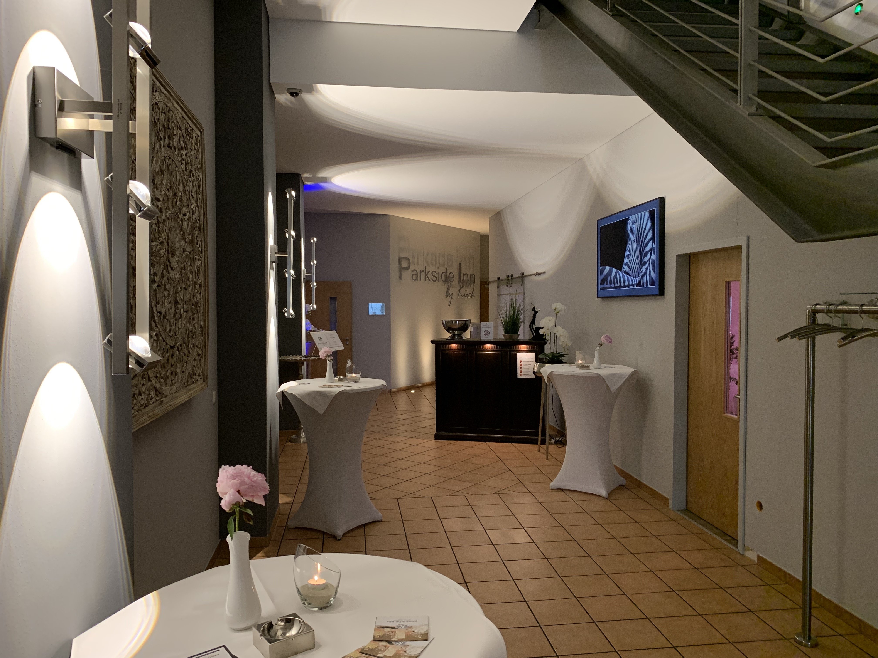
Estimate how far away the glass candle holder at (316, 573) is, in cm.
131.9
